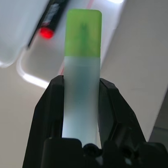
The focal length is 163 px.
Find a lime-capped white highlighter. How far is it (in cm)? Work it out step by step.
Position in the image: (82, 71)
Edge pixels: (63, 76), (99, 78)
Size in the image = sqrt((99 - 63)^2 + (78 - 76)^2) = 36 px
Real size ≈ 2.2 cm
Distance from the camera = focal length * real size / size in the image = 163 * 2.2 / 36 = 10.0 cm
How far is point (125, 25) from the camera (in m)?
0.206
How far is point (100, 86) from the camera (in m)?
0.104
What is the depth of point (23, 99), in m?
0.191
